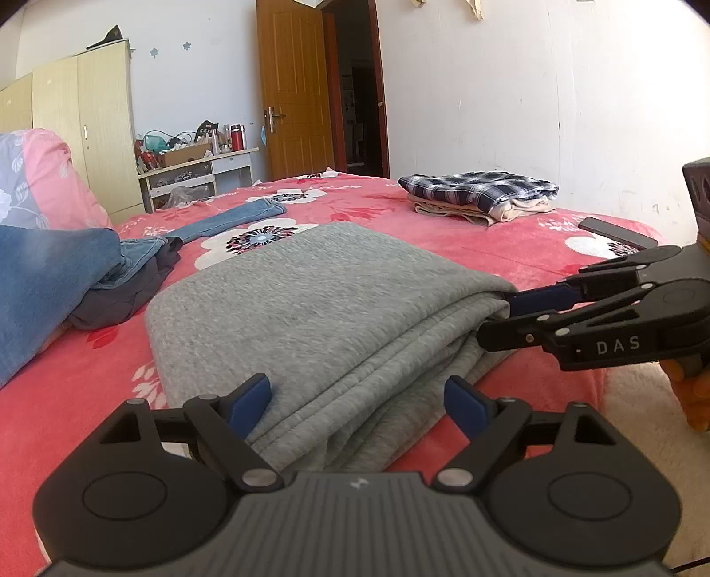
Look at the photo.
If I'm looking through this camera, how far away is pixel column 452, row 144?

Estimated at 1734mm.

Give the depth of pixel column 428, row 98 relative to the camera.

1731mm.

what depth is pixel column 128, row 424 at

75mm, roughly.

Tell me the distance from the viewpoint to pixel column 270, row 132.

Pixel column 270, row 132 sits about 2276mm away.

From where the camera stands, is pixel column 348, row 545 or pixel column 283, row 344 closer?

The nearer one is pixel column 348, row 545.

